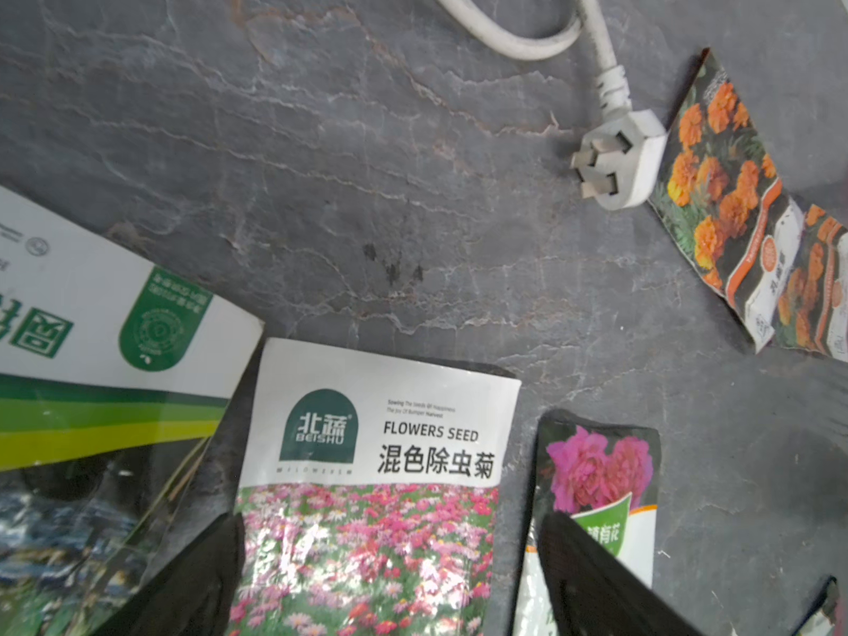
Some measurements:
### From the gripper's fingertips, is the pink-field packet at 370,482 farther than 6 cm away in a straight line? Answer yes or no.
No.

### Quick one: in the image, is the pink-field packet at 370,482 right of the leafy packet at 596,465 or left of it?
left

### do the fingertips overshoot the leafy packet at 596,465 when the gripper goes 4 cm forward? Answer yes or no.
No.

